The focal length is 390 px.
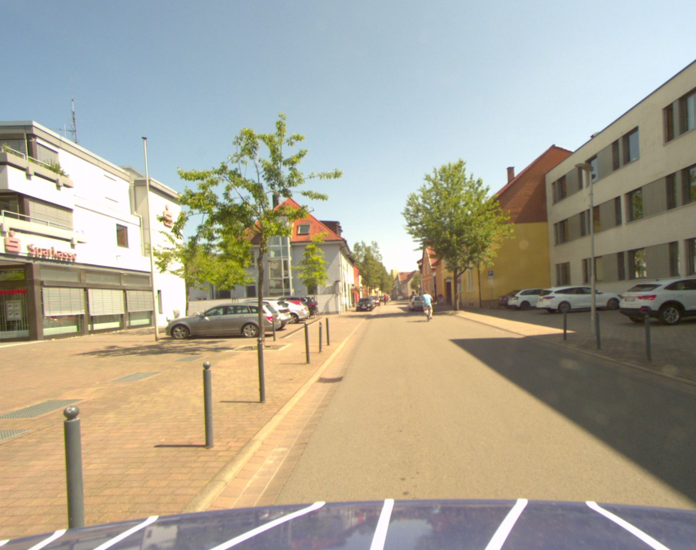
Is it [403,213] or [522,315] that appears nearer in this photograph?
[522,315]

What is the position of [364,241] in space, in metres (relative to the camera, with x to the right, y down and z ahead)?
(2.29, -3.78, 45.56)

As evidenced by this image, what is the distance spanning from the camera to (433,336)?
14.4 meters

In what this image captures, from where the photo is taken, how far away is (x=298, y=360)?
431 inches

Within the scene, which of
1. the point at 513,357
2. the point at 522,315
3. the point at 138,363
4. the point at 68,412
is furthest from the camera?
the point at 522,315

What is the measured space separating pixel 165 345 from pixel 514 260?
2661 centimetres

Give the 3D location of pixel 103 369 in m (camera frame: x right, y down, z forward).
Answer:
(-6.16, 2.47, 10.72)

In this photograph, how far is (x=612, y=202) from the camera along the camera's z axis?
2247 cm

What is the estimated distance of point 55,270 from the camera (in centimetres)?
1905

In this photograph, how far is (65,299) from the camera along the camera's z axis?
1916 centimetres

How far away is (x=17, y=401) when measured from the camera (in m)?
7.60

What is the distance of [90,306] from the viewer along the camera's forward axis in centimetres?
2079

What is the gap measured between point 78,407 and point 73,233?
17.2 m

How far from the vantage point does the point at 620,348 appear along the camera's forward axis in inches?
362

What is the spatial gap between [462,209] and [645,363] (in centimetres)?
2186

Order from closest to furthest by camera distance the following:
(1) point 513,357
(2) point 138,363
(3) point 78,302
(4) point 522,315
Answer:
1. (1) point 513,357
2. (2) point 138,363
3. (3) point 78,302
4. (4) point 522,315

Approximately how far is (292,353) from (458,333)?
6699 mm

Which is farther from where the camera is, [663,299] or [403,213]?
[403,213]

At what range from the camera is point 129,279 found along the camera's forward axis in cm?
2432

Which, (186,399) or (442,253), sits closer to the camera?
(186,399)

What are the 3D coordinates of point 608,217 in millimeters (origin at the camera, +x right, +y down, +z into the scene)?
(16215, -3580, 22926)

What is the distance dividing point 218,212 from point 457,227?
18872 millimetres

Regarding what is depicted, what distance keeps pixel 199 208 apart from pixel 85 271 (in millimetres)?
11935
